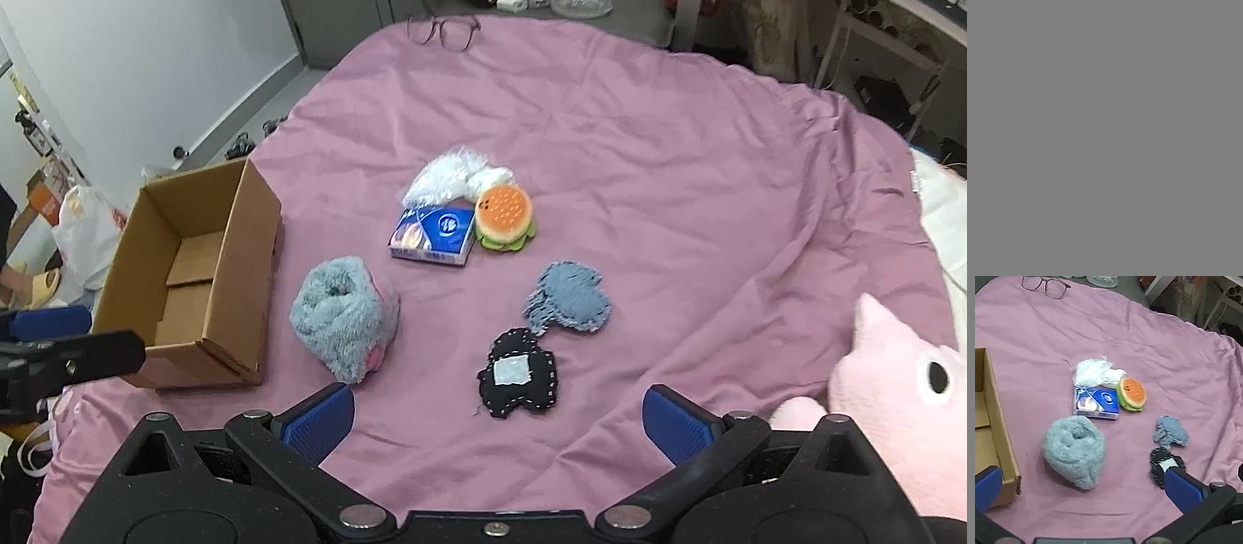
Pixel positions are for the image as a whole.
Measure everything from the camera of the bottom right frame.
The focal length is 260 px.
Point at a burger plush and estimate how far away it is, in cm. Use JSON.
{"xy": [1132, 394], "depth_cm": 43.7}
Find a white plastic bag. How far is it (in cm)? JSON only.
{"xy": [1097, 371], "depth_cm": 46.1}
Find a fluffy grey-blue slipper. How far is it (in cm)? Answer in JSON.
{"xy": [1074, 452], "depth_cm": 31.8}
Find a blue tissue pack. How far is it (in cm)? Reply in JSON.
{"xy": [1095, 401], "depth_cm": 42.6}
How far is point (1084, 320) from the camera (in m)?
0.599
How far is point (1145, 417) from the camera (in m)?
0.449
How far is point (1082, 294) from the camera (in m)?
0.675
